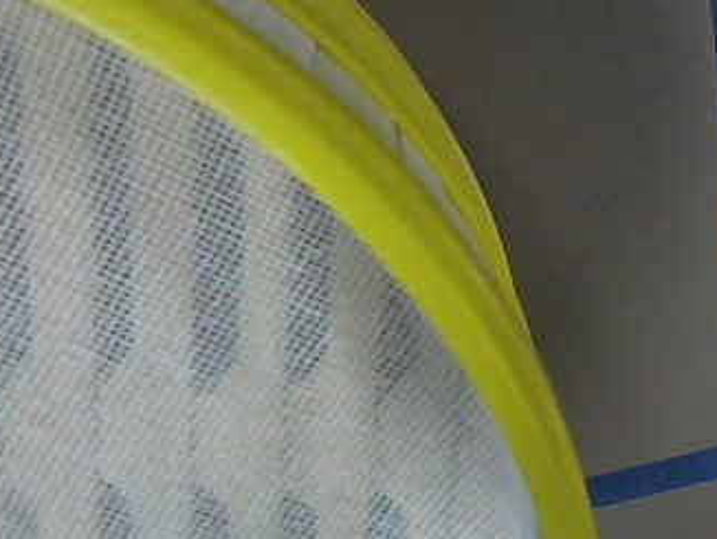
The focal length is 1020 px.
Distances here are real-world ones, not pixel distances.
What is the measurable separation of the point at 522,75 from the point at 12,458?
137mm

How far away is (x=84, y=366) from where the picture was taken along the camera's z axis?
19.9cm

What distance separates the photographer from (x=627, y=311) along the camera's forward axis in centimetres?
25.9

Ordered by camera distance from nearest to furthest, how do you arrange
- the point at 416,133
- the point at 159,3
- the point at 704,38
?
the point at 159,3, the point at 416,133, the point at 704,38

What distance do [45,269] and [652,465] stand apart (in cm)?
16.6

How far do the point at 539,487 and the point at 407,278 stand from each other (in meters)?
0.04

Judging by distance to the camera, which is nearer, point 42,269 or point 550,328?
point 42,269

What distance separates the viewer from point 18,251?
0.19 m

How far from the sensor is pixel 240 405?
0.20 meters

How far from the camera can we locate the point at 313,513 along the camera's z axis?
0.20 m

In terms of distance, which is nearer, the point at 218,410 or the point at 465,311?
the point at 465,311

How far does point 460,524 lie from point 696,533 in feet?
0.41

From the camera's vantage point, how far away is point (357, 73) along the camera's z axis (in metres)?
0.14

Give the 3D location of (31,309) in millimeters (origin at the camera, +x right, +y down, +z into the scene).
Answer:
(-59, 7, 196)

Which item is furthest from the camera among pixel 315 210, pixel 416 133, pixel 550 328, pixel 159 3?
pixel 550 328

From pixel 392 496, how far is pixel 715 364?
0.12 m

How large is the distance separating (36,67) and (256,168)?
0.129ft

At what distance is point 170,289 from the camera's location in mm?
190

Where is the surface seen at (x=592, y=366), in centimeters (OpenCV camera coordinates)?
(6.1, 2.6, 26.4)

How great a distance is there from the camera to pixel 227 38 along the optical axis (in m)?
0.12

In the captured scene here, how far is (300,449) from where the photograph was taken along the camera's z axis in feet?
0.64

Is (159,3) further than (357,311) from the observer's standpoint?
No

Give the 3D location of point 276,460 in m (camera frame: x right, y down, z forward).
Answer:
(-0.015, 0.036, 0.197)
